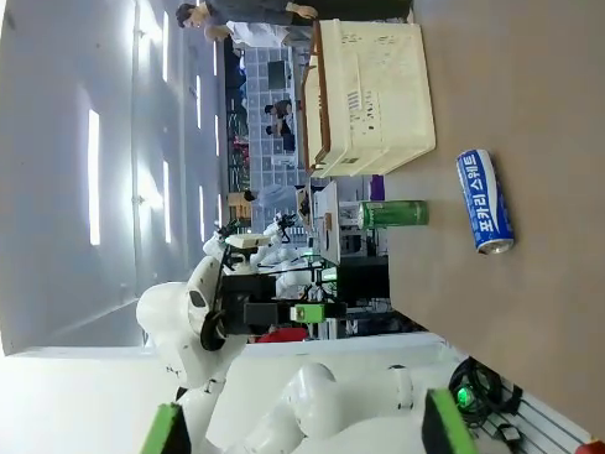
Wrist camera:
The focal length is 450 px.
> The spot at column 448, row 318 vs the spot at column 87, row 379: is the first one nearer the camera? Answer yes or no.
Yes
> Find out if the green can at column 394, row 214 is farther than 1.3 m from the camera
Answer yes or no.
No
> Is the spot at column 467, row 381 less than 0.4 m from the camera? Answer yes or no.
No
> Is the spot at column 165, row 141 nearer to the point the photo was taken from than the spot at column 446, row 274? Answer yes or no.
No
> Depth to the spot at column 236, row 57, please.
The camera is 6.59 m from the spot at column 236, row 57.
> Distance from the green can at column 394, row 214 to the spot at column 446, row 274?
Somewhere around 0.15 m.
